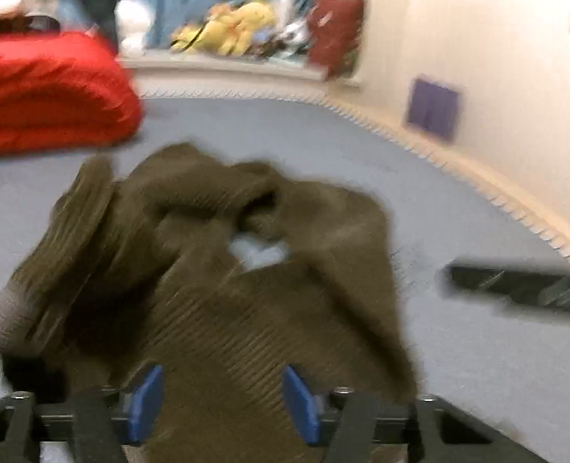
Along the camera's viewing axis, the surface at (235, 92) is 1.403 metres out.
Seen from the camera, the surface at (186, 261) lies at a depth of 0.378 metres.
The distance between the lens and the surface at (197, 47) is 1.469 metres.
